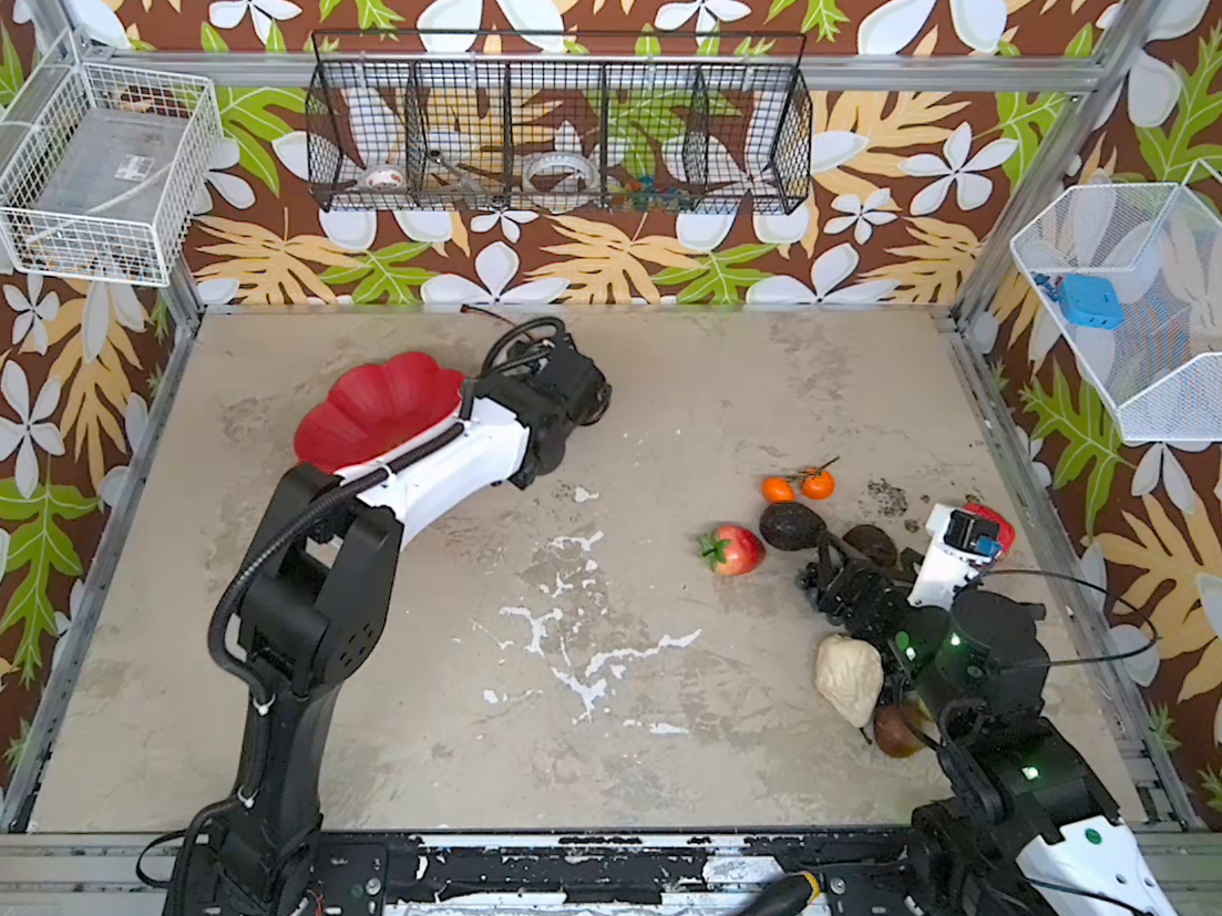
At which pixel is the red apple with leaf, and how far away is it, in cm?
(730, 551), 93.1 cm
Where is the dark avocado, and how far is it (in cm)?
(790, 526), 94.3 cm
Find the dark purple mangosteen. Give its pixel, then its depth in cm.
(871, 539), 93.2 cm
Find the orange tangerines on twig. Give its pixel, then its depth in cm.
(817, 483), 101.2 cm
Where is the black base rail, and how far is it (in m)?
(700, 884), 0.764 m
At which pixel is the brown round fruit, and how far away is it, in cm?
(897, 736), 80.4 cm
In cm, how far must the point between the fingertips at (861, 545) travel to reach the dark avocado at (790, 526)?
14.2
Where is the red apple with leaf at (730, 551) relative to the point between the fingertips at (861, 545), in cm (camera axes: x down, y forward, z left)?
3.0, 12.7, 9.9
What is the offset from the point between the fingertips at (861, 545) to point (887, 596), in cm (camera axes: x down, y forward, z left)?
2.3, -10.8, 2.0
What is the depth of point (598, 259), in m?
1.19
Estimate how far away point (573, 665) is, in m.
0.89
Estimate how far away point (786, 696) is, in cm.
87.2
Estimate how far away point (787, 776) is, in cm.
82.4
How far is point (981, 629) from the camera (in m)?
0.59
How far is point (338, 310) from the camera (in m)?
1.27
